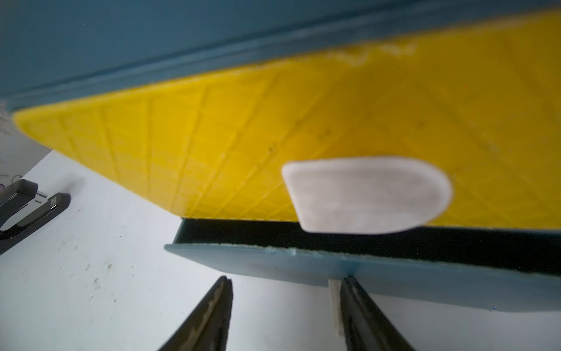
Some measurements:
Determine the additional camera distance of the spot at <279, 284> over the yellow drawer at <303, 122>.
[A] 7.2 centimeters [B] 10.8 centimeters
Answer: [B] 10.8 centimeters
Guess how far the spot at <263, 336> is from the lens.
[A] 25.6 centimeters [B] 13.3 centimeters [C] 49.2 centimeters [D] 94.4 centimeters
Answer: [B] 13.3 centimeters
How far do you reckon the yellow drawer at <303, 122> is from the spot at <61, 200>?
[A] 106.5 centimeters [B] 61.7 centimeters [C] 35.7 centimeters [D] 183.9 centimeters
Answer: [C] 35.7 centimeters
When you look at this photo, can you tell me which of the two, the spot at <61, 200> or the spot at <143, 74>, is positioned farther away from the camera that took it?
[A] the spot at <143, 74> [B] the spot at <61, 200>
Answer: [B] the spot at <61, 200>
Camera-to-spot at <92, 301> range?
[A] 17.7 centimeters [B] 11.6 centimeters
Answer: [A] 17.7 centimeters
